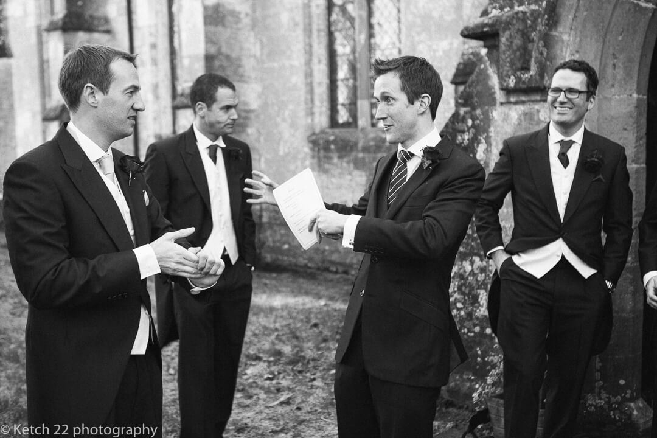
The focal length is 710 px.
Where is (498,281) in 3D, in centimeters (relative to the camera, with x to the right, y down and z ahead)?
(102, 38, 427)

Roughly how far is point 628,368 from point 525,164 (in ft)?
5.45

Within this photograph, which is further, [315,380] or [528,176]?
[315,380]

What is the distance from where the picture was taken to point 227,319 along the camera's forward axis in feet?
15.3

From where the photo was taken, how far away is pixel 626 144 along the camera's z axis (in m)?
4.60

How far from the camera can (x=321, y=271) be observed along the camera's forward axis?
1105cm

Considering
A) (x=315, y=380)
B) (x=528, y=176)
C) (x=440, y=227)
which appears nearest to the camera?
(x=440, y=227)

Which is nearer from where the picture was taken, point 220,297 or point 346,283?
point 220,297

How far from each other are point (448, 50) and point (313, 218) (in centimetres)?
650

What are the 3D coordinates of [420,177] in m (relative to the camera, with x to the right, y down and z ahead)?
(0.40, -0.18, 3.10)

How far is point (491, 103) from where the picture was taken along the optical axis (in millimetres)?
4914

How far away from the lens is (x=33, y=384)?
9.13 ft

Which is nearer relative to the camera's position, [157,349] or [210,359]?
[157,349]

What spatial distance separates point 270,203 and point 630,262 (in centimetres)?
245

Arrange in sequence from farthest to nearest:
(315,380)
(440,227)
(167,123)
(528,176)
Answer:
(167,123) → (315,380) → (528,176) → (440,227)

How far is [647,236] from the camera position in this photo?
3.75m

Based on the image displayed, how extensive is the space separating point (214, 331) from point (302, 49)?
738 cm

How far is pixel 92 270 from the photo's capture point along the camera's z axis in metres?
2.63

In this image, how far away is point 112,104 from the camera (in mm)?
2908

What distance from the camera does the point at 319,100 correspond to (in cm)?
1120

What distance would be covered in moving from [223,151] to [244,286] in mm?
953

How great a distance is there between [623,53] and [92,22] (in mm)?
11911

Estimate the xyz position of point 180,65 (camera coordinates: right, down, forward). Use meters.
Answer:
(-2.40, -2.49, 11.58)
